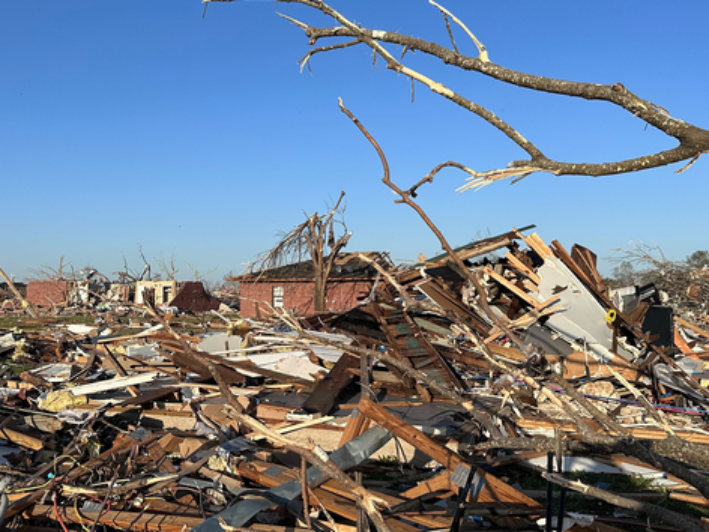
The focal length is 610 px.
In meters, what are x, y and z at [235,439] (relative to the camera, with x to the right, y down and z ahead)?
(-1.12, 1.62, 5.59)

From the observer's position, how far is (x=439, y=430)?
5843 mm

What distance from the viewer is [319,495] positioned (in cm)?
415

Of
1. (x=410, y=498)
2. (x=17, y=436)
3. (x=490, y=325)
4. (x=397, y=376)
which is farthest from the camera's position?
(x=490, y=325)

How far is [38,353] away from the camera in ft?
39.7

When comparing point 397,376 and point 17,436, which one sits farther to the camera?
point 397,376

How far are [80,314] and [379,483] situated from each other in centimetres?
2285

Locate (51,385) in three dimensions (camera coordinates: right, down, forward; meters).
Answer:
(-4.23, 1.67, 8.25)

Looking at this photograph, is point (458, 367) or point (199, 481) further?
point (458, 367)

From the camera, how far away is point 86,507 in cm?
425

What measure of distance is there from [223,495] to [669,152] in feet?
13.2

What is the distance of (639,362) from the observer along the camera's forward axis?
28.5 ft

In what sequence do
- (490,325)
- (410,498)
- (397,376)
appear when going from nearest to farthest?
(410,498), (397,376), (490,325)

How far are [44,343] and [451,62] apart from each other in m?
13.3

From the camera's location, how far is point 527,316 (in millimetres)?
9619

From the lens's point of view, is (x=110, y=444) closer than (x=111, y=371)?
Yes

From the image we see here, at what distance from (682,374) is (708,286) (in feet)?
46.9

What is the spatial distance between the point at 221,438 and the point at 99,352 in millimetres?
4312

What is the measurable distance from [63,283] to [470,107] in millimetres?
33216

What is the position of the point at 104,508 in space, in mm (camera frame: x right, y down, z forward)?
(-1767, 1714, 4185)

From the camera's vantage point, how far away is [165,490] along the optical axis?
4567mm

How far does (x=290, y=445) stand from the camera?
2042 mm

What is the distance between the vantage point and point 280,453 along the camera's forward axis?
18.2 feet
